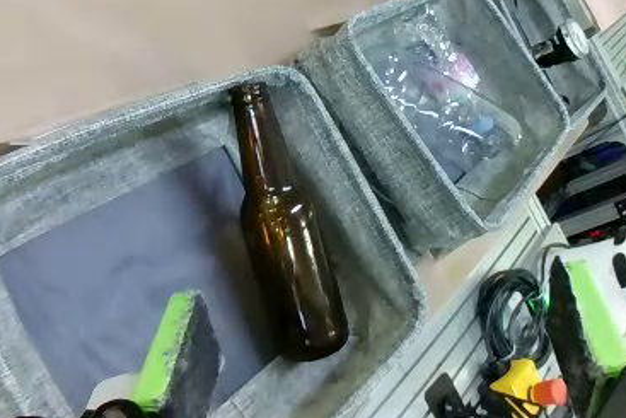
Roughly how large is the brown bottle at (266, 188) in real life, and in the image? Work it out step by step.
True size ≈ 19.4 cm
Opposite edges: (235, 89), (320, 358)
Size in the image = √((320 − 235)² + (358 − 89)²) = 282 px
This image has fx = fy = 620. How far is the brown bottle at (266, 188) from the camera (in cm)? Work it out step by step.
Depth = focal length × true size ÷ size in the image = 620 × 19.4 ÷ 282 = 42.7 cm
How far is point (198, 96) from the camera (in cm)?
38.6
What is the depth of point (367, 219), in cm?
45.4
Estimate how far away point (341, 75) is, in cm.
51.1
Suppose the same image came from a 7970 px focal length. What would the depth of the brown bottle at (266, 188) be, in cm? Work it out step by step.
Depth = focal length × true size ÷ size in the image = 7970 × 19.4 ÷ 282 = 548.3 cm
